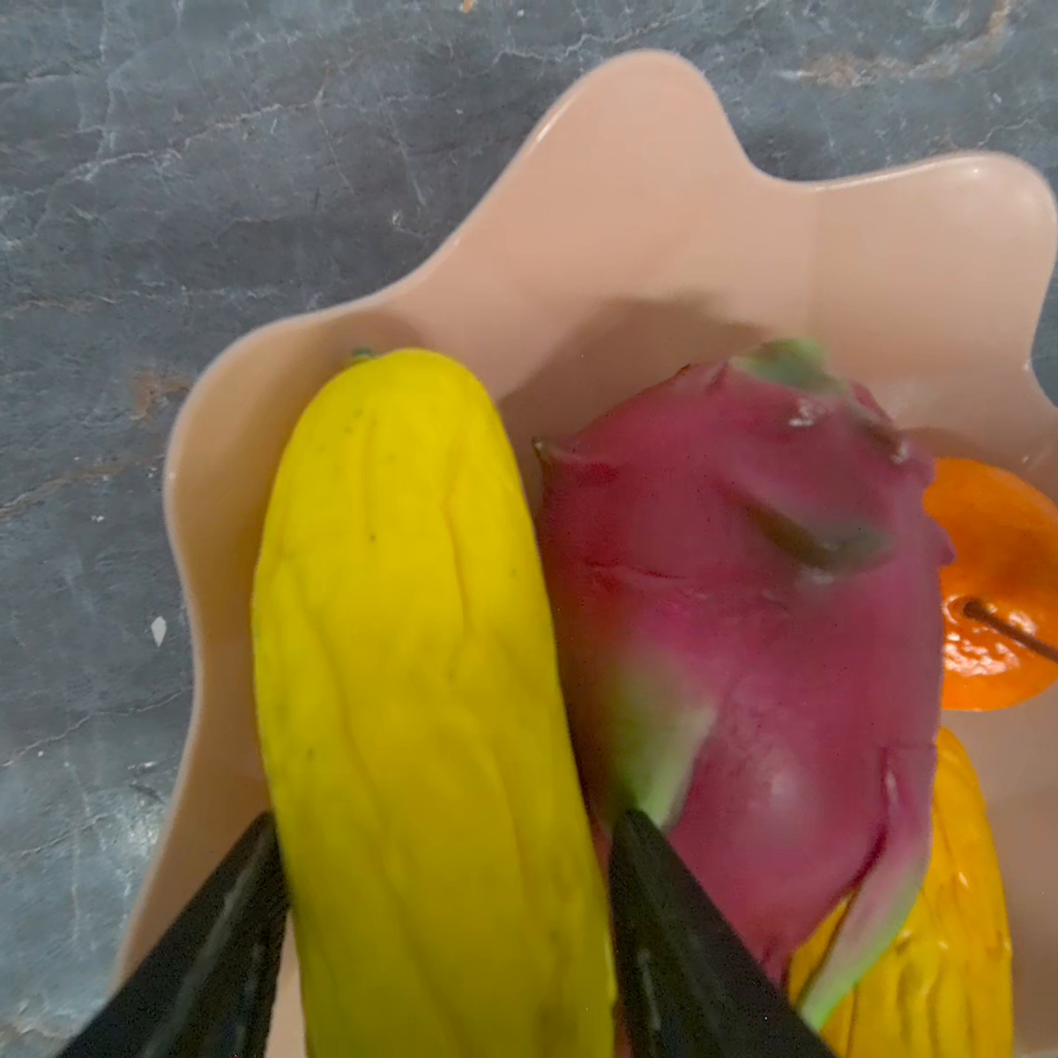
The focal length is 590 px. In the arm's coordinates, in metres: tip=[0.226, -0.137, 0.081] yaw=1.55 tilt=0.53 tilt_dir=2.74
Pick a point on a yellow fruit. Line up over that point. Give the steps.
Yellow fruit: at (414, 743)
Where the gripper would land: (440, 853)
Gap right in the image ≈ -0.006 m
Gap up in the image ≈ 0.022 m
Image right, in the arm's axes = (cos(yaw), sin(yaw)) = (cos(1.55), sin(1.55)) = (0.021, 1.000)
Image up, in the arm's axes = (-sin(yaw), cos(yaw)) = (-1.000, 0.021)
Move = gap right × image right + gap up × image up = -0.006 × (0.021, 1.000) + 0.022 × (-1.000, 0.021) = (-0.022, -0.006) m
Goal = tip + move = (0.226, -0.137) + (-0.022, -0.006) = (0.204, -0.143) m
Length of the move = √((-0.022)² + (-0.006)²) = 0.023 m
Already lined up (within 0.02 m)? 0.023 ≥ 0.02, so no
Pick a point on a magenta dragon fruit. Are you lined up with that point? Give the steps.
Magenta dragon fruit: at (744, 548)
Where the gripper would land: (440, 853)
Gap right in the image ≈ 0.047 m
Gap up in the image ≈ 0.045 m
Image right, in the arm's axes = (cos(yaw), sin(yaw)) = (cos(1.55), sin(1.55)) = (0.021, 1.000)
Image up, in the arm's axes = (-sin(yaw), cos(yaw)) = (-1.000, 0.021)
Move = gap right × image right + gap up × image up = 0.047 × (0.021, 1.000) + 0.045 × (-1.000, 0.021) = (-0.044, 0.048) m
Goal = tip + move = (0.226, -0.137) + (-0.044, 0.048) = (0.182, -0.089) m
Length of the move = √((-0.044)² + 0.048²) = 0.065 m
Lined up (within 0.02 m)? 0.065 ≥ 0.02, so no
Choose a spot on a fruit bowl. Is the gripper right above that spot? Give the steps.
Fruit bowl: at (632, 258)
Where the gripper would land: (440, 853)
Gap right in the image ≈ 0.052 m
Gap up in the image ≈ 0.106 m
Image right, in the arm's axes = (cos(yaw), sin(yaw)) = (cos(1.55), sin(1.55)) = (0.021, 1.000)
Image up, in the arm's axes = (-sin(yaw), cos(yaw)) = (-1.000, 0.021)
Move = gap right × image right + gap up × image up = 0.052 × (0.021, 1.000) + 0.106 × (-1.000, 0.021) = (-0.105, 0.054) m
Goal = tip + move = (0.226, -0.137) + (-0.105, 0.054) = (0.121, -0.083) m
Length of the move = √((-0.105)² + 0.054²) = 0.118 m
Lined up (within 0.02 m)? 0.118 ≥ 0.02, so no
